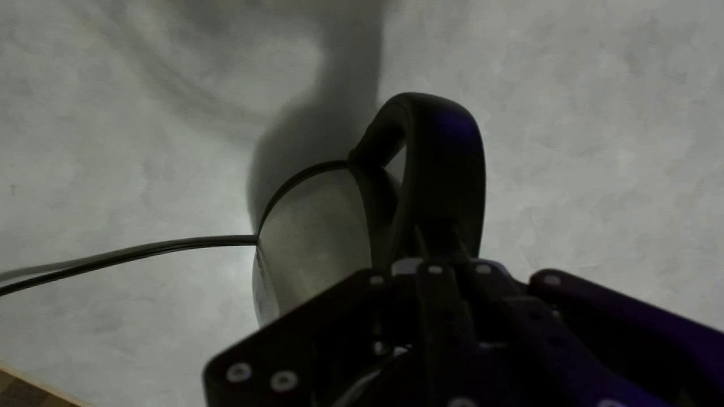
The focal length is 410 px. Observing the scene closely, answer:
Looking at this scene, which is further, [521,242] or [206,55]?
[521,242]

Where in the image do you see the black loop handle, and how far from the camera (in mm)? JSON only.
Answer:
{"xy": [447, 152], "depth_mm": 184}

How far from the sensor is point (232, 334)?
16.31 inches

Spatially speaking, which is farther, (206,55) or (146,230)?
(146,230)

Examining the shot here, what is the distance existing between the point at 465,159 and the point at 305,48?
0.755ft

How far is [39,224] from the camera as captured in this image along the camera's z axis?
35.8 centimetres

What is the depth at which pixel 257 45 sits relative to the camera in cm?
35.2

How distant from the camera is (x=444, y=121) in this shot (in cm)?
19.0

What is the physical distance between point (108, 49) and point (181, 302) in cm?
23.0

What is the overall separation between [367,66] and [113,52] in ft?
0.69

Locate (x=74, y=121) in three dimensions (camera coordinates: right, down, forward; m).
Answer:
(-0.238, -0.070, 0.343)

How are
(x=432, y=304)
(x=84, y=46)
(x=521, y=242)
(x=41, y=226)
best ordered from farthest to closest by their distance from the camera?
1. (x=521, y=242)
2. (x=41, y=226)
3. (x=84, y=46)
4. (x=432, y=304)

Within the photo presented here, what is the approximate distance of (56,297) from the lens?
37.6cm

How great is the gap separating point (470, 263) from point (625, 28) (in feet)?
1.32

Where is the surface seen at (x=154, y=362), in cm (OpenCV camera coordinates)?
(-20.5, 15.4, 40.8)

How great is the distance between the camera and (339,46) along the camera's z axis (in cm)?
36.4

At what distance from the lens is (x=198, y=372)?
419mm

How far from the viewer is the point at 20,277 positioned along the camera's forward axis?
0.37m
